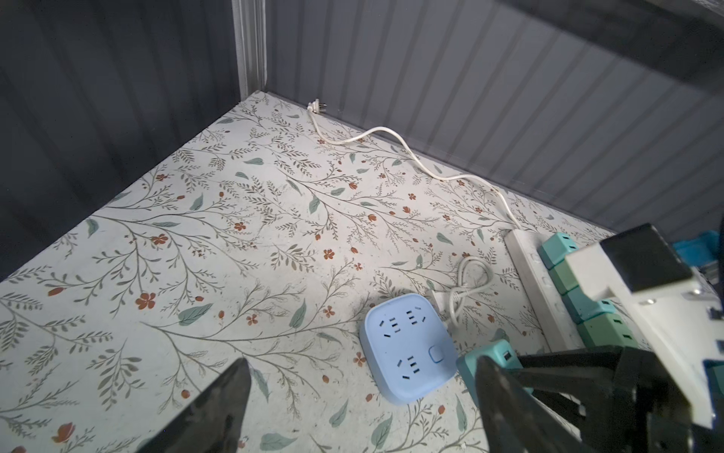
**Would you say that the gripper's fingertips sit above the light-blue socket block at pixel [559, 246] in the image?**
no

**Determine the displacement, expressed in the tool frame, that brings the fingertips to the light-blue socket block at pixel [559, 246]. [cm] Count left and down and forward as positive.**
(-31.6, 11.9, 28.2)

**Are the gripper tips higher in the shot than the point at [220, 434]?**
yes

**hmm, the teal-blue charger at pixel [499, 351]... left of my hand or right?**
right

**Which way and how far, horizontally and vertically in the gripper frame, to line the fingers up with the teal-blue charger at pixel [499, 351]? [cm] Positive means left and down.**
(-11.5, 9.4)

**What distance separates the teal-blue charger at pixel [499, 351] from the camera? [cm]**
21.1

